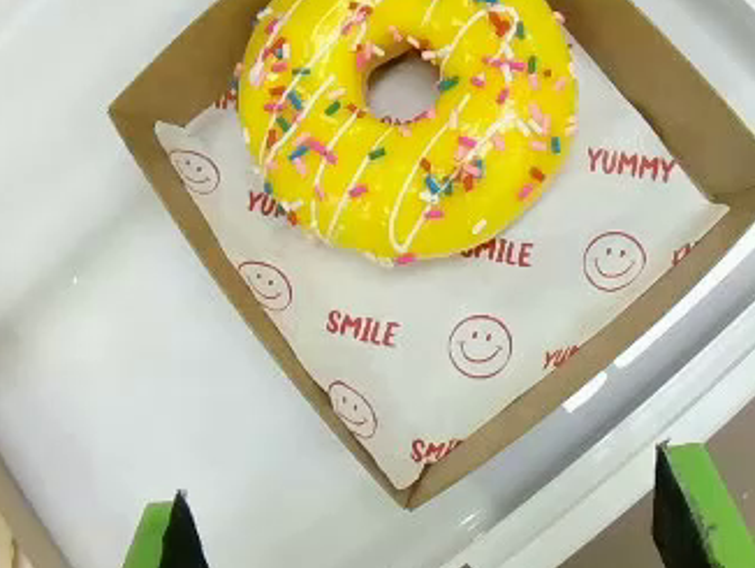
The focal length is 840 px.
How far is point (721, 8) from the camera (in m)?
0.23
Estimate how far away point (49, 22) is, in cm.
27.9
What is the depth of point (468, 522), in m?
0.22
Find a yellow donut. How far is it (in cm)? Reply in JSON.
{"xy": [431, 186], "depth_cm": 21.1}
